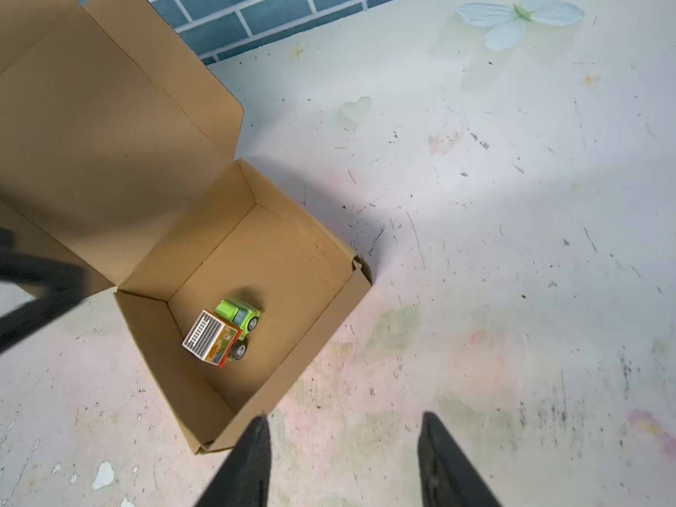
Along the image's vertical axis, the toy truck is displaced from the box at x=74, y=121 in this direction: down.
Compared with the box at x=74, y=121, the jaws are further to the right in the image.
Answer: to be horizontally centred in the photo, the toy truck moves right.
